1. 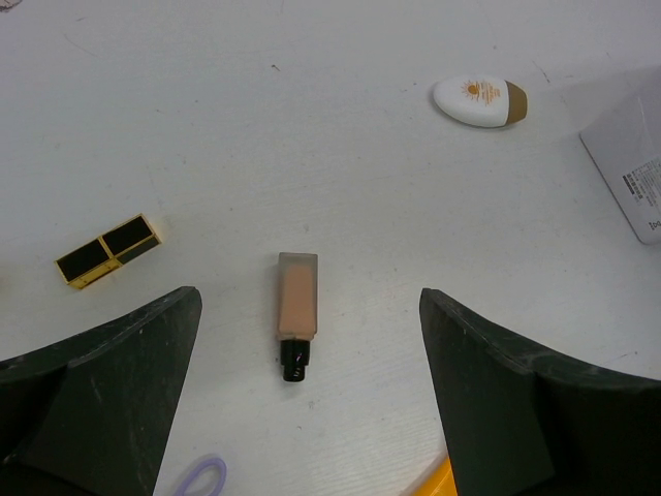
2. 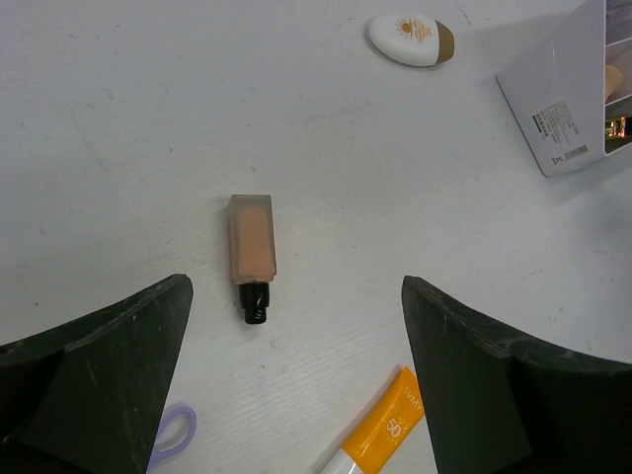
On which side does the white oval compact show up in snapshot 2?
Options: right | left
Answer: right
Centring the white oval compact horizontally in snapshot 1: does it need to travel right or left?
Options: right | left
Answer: left
